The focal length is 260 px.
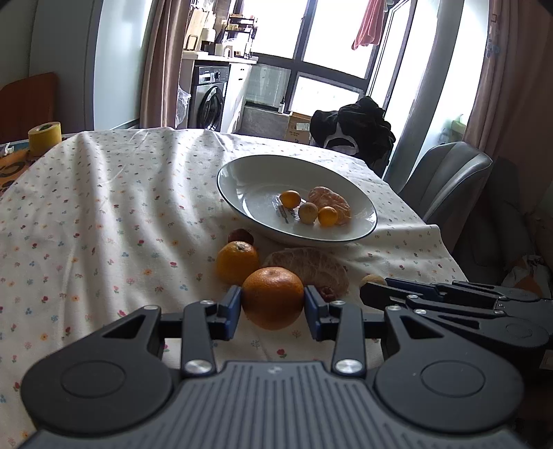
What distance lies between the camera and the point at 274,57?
7.837ft

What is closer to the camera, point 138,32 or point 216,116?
point 138,32

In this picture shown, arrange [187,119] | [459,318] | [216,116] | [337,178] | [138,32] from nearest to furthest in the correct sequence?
[459,318]
[337,178]
[138,32]
[187,119]
[216,116]

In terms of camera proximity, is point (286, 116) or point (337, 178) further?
point (286, 116)

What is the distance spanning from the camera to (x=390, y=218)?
396 mm

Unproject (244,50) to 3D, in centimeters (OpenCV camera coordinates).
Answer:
(-30.0, -188.4, 219.8)

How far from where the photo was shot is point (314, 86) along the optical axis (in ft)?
8.34

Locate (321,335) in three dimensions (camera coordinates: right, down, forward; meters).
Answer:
(0.020, 0.043, 0.097)

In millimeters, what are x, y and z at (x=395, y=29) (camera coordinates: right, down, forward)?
(1156, -1897, 1663)

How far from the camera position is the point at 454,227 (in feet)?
3.52

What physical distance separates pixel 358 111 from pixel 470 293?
1271 millimetres

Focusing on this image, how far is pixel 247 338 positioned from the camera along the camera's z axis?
0.19 meters

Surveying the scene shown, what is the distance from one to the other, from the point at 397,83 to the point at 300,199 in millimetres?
1882

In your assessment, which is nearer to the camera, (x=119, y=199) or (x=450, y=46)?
(x=119, y=199)

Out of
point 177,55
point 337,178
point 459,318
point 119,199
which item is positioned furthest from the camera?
point 177,55

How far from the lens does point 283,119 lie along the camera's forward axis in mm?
2625

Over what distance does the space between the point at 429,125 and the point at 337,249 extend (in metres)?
1.22

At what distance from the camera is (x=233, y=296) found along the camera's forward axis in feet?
0.39

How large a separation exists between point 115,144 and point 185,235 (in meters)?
0.32

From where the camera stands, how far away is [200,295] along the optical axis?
207 millimetres

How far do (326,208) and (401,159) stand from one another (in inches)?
46.99

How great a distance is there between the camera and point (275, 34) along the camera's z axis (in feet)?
7.40
